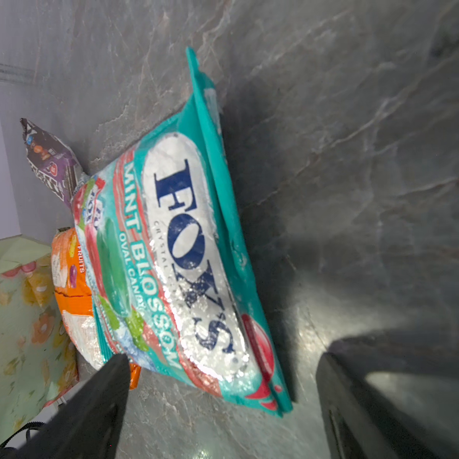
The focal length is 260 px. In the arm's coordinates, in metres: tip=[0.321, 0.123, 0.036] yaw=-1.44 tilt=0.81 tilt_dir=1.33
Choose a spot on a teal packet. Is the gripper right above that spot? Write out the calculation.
Teal packet: pixel (179, 314)
Where the gripper would land: (237, 357)
Gap right in the image ≈ -0.028 m
Gap up in the image ≈ 0.009 m
Image right, in the arm's axes = (cos(yaw), sin(yaw)) = (cos(-1.44), sin(-1.44)) = (0.130, -0.991)
Image up, in the arm's axes = (-sin(yaw), cos(yaw)) = (0.991, 0.130)
Move = gap right × image right + gap up × image up = -0.028 × (0.130, -0.991) + 0.009 × (0.991, 0.130) = (0.005, 0.029) m
Target = tip + move = (0.321, 0.123) + (0.005, 0.029) = (0.326, 0.152) m
Length of the move = √(0.005² + 0.029²) = 0.029 m
Lined up (within 0.02 m)? 0.029 ≥ 0.02, so no
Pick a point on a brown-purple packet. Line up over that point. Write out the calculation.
Brown-purple packet: pixel (54, 163)
Where the gripper would land: (237, 357)
Gap right in the image ≈ -0.226 m
Gap up in the image ≈ 0.071 m
Image right, in the arm's axes = (cos(yaw), sin(yaw)) = (cos(-1.44), sin(-1.44)) = (0.130, -0.991)
Image up, in the arm's axes = (-sin(yaw), cos(yaw)) = (0.991, 0.130)
Move = gap right × image right + gap up × image up = -0.226 × (0.130, -0.991) + 0.071 × (0.991, 0.130) = (0.041, 0.233) m
Target = tip + move = (0.321, 0.123) + (0.041, 0.233) = (0.362, 0.356) m
Length of the move = √(0.041² + 0.233²) = 0.237 m
Lined up already (within 0.02 m)? 0.237 ≥ 0.02, so no
